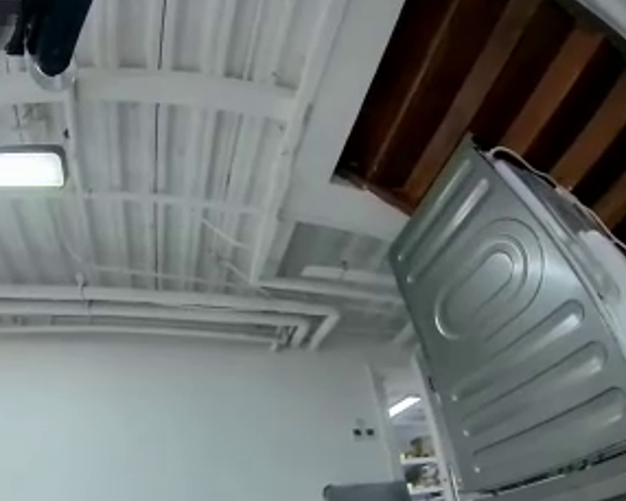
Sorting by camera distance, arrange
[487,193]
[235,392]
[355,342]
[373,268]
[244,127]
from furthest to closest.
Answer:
[355,342], [373,268], [235,392], [244,127], [487,193]

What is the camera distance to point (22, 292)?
5.433 ft

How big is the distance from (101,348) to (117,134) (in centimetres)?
147.3

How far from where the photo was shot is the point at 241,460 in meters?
1.772

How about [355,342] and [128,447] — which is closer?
[128,447]

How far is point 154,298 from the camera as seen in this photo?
1958 millimetres

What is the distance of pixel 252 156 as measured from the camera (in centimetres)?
195.1

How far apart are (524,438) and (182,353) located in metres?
2.207

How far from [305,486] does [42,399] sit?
1.921 meters

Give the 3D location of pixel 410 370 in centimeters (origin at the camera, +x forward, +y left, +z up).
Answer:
(298.3, -95.3, -107.6)

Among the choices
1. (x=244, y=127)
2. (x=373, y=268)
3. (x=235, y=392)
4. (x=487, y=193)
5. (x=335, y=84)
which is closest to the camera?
(x=487, y=193)

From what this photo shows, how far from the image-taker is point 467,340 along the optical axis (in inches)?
33.49

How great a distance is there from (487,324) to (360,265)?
5.680ft

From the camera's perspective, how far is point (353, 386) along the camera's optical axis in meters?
2.591

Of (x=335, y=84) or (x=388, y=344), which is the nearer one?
(x=335, y=84)

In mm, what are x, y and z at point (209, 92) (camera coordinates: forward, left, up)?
(1507, 439, 744)

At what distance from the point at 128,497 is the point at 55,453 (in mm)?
561

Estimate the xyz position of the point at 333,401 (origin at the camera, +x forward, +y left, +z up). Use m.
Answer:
(2.405, -0.197, -1.152)

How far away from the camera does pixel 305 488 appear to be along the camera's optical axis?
1774mm

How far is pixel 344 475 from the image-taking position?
1952 millimetres

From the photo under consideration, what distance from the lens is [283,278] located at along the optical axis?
87.68 inches

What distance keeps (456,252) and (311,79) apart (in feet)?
3.268

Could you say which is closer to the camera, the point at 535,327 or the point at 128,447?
the point at 535,327
